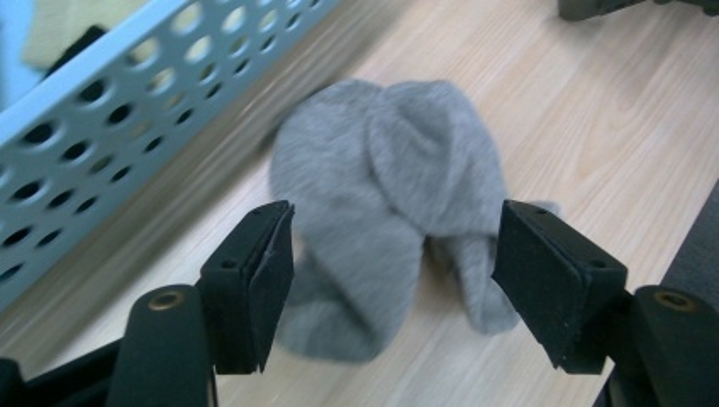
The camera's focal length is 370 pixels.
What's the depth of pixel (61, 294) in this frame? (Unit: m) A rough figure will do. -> 0.14 m.
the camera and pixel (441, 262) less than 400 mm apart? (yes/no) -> Yes.
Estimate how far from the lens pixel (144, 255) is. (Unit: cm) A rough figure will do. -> Somewhere near 15 cm.
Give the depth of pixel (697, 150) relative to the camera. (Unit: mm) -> That's 216 mm.
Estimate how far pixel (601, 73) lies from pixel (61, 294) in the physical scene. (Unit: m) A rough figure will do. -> Just about 0.29 m.
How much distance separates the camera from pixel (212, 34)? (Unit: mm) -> The camera is 113 mm from pixel (212, 34).
